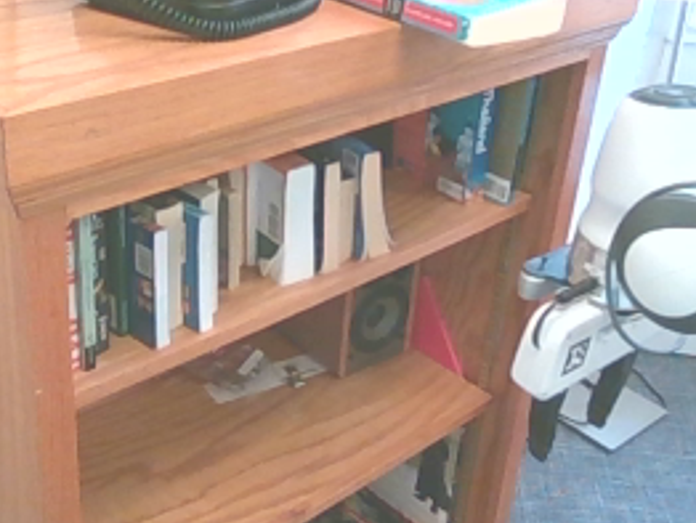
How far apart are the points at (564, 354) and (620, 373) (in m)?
0.14
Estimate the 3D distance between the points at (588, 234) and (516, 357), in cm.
11.7
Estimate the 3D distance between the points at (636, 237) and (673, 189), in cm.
9.9
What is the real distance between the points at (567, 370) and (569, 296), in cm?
7.0
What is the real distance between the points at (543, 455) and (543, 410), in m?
0.05
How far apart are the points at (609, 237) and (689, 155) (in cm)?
9.2
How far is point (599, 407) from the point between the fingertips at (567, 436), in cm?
4.4
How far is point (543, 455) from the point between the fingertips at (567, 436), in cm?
4.9
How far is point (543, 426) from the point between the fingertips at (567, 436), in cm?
6.7
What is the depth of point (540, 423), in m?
0.94
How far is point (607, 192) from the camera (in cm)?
83.3
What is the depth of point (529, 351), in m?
0.87
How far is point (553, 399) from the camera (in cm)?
90.9
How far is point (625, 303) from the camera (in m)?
0.86
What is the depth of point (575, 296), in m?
0.86
